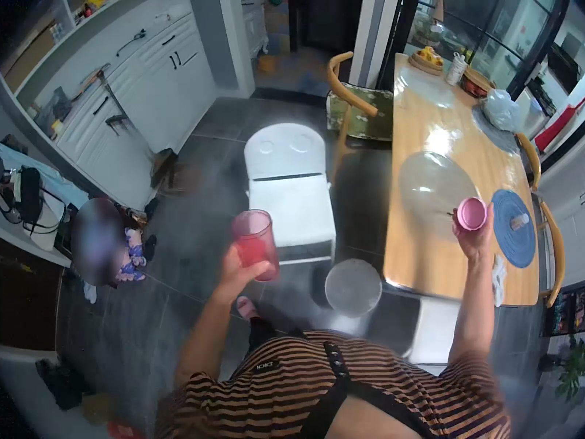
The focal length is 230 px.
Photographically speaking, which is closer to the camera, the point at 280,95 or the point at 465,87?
the point at 465,87

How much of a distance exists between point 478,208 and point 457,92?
960 mm

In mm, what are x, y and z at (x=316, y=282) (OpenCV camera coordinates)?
(130, 344, 1194)

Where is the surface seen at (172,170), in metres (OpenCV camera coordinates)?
(-0.876, -0.350, 1.447)

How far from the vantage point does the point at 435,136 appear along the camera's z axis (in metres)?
0.723

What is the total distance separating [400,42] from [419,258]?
1.315 metres

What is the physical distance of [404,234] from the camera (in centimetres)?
59.4

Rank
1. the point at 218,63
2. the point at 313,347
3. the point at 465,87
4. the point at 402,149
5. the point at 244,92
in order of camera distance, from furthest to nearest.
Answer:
the point at 244,92 > the point at 218,63 > the point at 465,87 > the point at 402,149 > the point at 313,347

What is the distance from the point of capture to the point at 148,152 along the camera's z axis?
1133 millimetres

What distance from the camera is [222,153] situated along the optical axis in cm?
157.3

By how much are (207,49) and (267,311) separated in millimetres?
1900

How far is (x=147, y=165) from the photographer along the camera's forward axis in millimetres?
1167

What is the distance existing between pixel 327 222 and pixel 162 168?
117.1 cm

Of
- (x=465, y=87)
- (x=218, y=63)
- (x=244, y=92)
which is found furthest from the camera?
(x=244, y=92)

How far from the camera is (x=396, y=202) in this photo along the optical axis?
62.9 cm

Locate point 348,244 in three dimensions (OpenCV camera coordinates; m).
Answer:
(0.290, 0.129, 1.148)

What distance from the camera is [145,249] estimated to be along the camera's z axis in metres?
1.311

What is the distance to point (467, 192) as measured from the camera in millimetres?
654

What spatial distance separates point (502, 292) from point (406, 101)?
85.4 cm

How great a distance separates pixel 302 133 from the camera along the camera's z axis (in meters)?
0.751

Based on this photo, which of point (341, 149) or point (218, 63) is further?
point (218, 63)

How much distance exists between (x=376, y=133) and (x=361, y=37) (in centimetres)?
65.1

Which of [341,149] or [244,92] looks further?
[244,92]
